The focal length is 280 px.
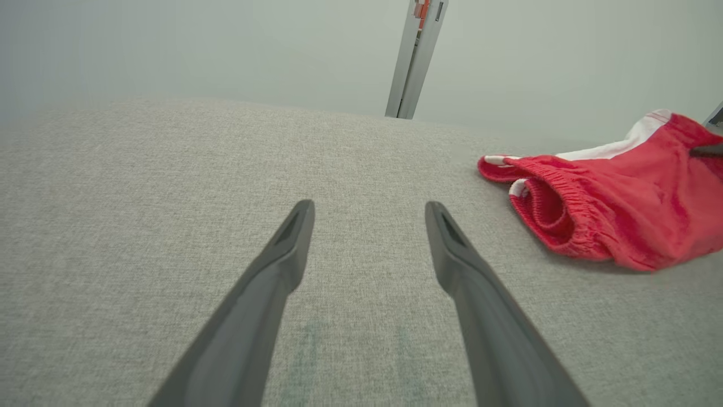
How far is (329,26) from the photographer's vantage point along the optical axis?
56.9 cm

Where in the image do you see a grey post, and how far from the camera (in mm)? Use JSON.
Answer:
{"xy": [415, 57], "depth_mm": 632}

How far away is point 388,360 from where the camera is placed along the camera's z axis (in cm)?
14.1

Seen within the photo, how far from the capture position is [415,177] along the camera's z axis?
0.262 metres

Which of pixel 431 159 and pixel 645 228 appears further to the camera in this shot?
pixel 431 159

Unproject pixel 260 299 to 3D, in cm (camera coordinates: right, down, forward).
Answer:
(-2.5, 2.6, 6.7)

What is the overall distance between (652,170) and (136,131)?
1.626ft

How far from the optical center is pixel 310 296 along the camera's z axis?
0.160 meters

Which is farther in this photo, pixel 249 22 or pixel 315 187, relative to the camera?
pixel 249 22

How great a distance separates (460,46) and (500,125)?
10.16 inches

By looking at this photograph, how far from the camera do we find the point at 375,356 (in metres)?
0.142

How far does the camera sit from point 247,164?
24.1 centimetres

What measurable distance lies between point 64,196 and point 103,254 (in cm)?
7.3

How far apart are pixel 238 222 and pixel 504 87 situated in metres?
0.729

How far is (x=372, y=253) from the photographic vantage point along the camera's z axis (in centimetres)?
18.8

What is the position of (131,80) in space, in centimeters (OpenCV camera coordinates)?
(-51.7, -25.5, 59.7)

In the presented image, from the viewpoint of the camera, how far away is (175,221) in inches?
7.25

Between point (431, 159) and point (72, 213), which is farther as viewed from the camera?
point (431, 159)
